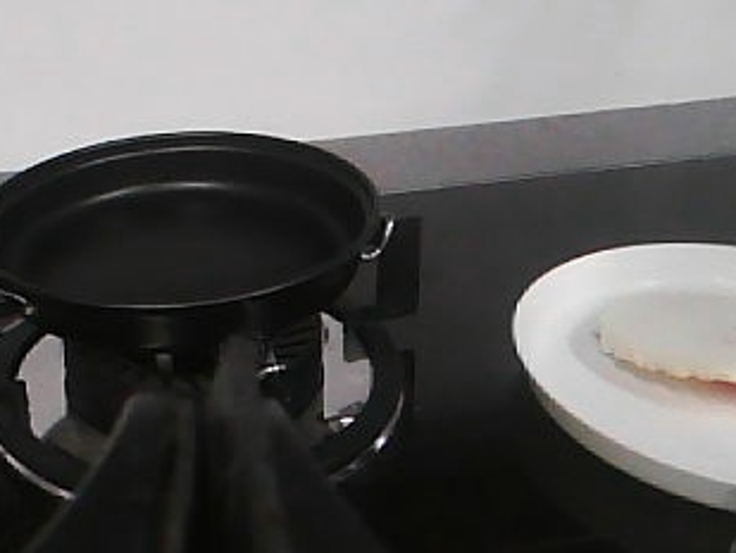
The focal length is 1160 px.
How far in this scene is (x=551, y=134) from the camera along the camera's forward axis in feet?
2.593

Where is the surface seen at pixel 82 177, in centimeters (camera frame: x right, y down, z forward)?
(-12.8, -4.4, 51.3)

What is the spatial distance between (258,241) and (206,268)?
3.0 cm

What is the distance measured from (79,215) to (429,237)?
0.693 ft

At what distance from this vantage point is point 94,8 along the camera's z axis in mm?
681

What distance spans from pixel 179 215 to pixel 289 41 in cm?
24.5

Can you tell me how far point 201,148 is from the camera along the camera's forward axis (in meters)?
0.533

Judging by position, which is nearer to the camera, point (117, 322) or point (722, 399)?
point (117, 322)

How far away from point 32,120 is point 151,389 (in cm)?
32.4

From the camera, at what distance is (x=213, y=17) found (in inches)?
27.88

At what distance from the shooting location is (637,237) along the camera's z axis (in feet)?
2.140

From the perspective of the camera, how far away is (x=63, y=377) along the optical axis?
1.601ft

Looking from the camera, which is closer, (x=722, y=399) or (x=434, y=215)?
(x=722, y=399)

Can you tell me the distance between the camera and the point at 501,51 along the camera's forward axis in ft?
2.574

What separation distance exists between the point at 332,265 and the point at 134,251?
11.7cm

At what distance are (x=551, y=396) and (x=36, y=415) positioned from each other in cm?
20.5

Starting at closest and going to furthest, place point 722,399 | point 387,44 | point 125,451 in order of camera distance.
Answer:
point 125,451
point 722,399
point 387,44

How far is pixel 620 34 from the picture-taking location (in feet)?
2.648

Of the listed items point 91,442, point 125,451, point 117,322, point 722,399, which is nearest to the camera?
point 125,451

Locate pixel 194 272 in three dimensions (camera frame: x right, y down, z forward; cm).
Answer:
(-7.2, -0.1, 48.1)

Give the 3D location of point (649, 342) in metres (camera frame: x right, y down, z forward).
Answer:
(0.115, 0.027, 0.509)

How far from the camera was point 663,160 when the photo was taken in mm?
752

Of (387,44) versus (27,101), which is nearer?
(27,101)
